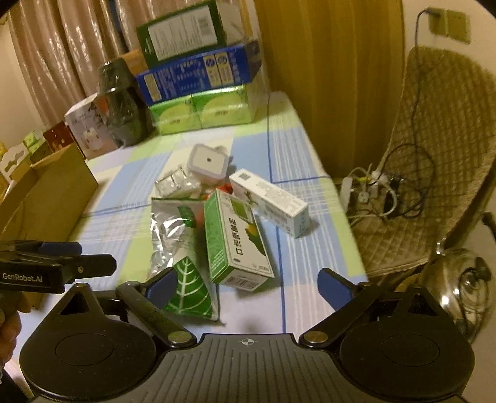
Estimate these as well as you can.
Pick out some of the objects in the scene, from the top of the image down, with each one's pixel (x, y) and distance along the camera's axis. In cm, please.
dark green box: [210, 25], 36.2 cm
blue box: [238, 64], 42.2 cm
light green tissue pack: [240, 104], 48.4 cm
light green tissue pack: [177, 115], 52.9 cm
white square plastic case: [210, 165], 36.1 cm
clear plastic wrapped packet: [177, 183], 33.2 cm
white rectangular box: [288, 212], 25.7 cm
green silver foil packet: [177, 228], 26.8 cm
green and white box: [238, 258], 20.8 cm

